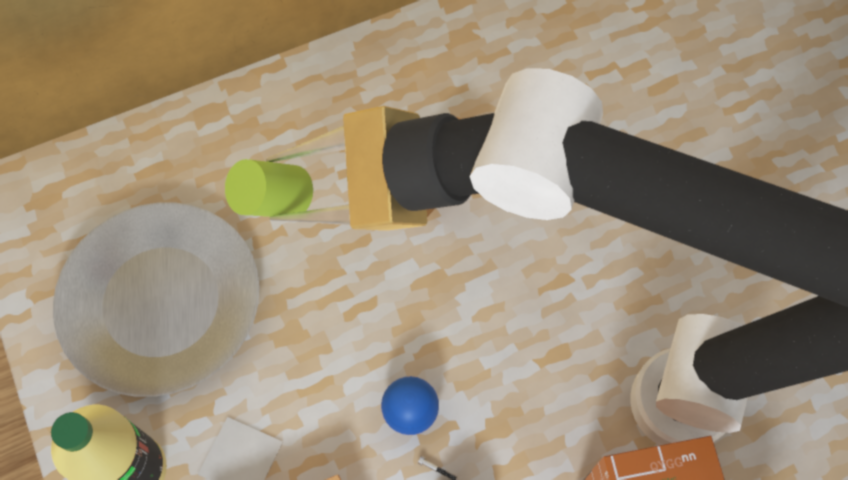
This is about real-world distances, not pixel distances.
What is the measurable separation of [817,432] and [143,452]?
2.126 ft

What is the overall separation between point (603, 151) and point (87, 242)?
0.606 m

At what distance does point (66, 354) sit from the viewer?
1002 mm

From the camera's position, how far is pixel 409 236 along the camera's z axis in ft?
3.516

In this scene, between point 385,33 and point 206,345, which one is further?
point 385,33

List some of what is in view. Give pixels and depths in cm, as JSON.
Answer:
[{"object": "cylinder", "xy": [267, 188], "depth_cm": 83.0}, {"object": "plate", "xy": [156, 299], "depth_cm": 104.2}]

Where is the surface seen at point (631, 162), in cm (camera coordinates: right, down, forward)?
(14.0, -5.2, 67.2)

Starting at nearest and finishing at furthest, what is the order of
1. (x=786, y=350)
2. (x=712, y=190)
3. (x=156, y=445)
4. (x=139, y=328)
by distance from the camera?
1. (x=712, y=190)
2. (x=786, y=350)
3. (x=156, y=445)
4. (x=139, y=328)

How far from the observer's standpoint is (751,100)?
113.3cm

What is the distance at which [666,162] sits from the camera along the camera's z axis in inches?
26.24

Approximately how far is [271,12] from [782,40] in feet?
1.932

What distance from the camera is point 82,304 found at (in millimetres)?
1033

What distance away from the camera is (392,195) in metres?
0.767

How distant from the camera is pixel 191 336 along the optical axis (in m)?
1.026

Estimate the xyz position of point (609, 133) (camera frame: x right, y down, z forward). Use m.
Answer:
(0.128, -0.074, 0.689)

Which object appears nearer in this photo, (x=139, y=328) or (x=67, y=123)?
(x=139, y=328)

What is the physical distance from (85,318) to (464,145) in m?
0.507

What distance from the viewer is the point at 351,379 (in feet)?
3.320
